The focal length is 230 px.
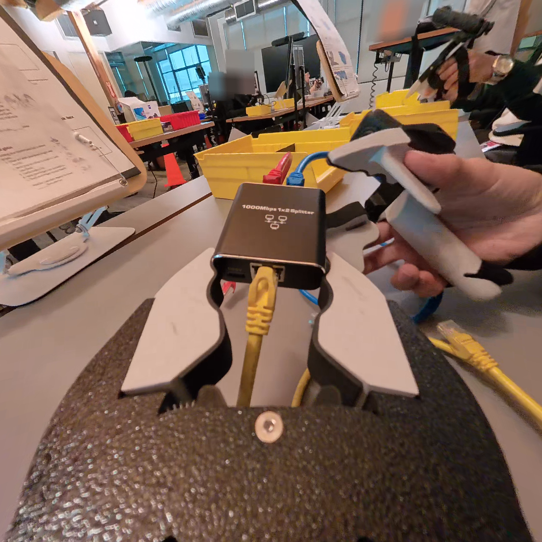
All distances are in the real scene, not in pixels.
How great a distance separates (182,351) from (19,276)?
1.649 ft

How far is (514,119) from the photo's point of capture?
2.264ft

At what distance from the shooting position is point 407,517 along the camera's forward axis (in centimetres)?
3.8

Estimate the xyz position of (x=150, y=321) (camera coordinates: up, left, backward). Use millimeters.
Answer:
(-17, 42, -79)

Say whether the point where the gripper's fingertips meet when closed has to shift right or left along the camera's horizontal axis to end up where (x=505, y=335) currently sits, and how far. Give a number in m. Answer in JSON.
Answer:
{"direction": "right", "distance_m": 0.195}

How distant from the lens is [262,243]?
10.6 cm

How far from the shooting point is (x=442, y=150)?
0.158 meters

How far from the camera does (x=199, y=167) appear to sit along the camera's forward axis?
13.787 ft

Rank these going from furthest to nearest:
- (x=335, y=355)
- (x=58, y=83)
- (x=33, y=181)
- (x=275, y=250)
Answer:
1. (x=58, y=83)
2. (x=33, y=181)
3. (x=275, y=250)
4. (x=335, y=355)

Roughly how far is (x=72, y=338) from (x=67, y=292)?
0.113m

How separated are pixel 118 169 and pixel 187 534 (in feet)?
1.566

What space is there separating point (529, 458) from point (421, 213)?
0.523ft

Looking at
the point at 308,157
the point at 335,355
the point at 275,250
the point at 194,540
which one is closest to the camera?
the point at 194,540

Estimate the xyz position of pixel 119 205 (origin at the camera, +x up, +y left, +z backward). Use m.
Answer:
(0.885, 2.042, -3.066)

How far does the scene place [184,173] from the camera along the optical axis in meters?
3.944

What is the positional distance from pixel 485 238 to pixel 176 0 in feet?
26.067

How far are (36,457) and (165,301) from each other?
159 millimetres

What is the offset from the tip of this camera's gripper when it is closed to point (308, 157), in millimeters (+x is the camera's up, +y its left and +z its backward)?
(81, -31, -42)

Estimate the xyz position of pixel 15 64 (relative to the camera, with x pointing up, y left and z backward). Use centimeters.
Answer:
(29.0, 35.9, -31.9)

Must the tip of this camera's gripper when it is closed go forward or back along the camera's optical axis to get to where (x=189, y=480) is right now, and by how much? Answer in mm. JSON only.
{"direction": "back", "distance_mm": 101}

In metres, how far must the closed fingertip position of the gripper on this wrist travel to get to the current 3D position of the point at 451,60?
0.850

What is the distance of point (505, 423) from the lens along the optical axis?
0.473ft

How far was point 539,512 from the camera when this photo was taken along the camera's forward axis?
0.376 feet

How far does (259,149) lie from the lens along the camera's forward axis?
2.084ft

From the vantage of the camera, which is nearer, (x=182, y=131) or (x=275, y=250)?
(x=275, y=250)

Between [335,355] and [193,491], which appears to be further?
[335,355]
